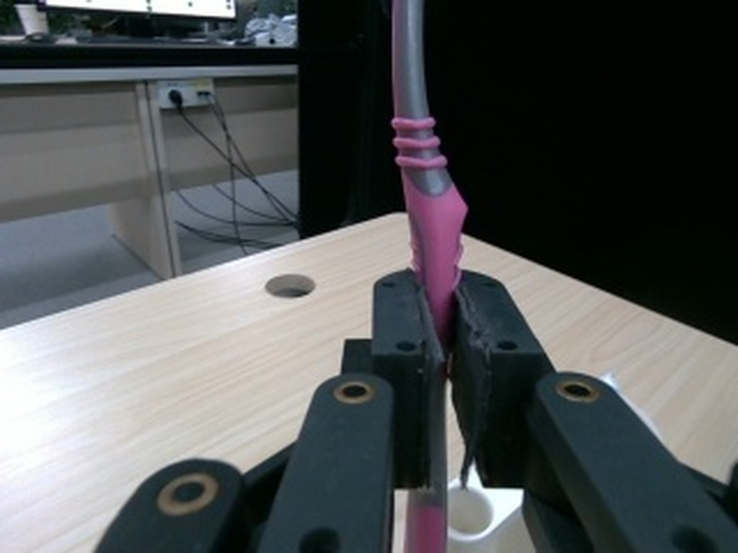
Give an estimate of the distance between the spot at pixel <236, 100> and the toothbrush at <430, 217>.
176 centimetres
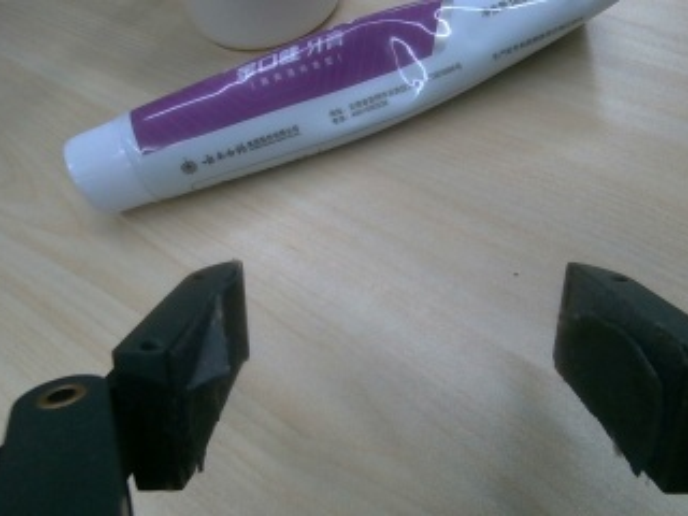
Give an estimate of the distance between the tube at <334, 89> and the spot at pixel <166, 76>.
9 centimetres
